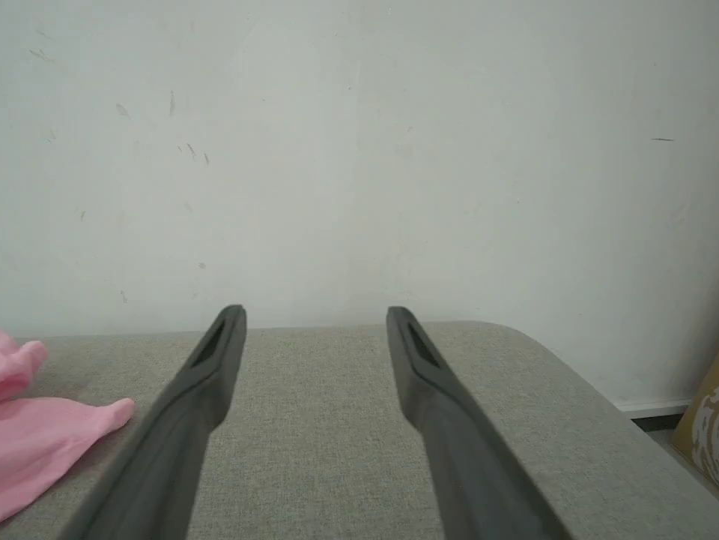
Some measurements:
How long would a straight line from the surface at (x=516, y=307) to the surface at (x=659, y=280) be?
24.7 centimetres
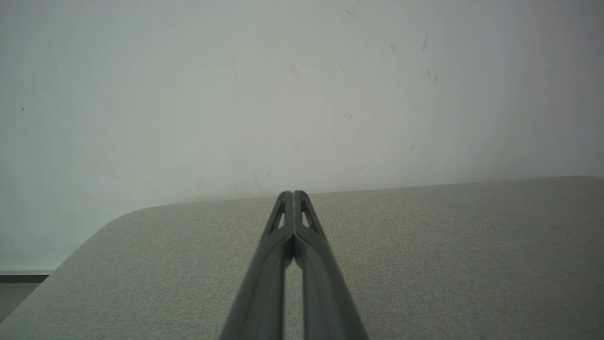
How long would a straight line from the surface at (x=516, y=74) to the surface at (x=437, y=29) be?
22.5 centimetres
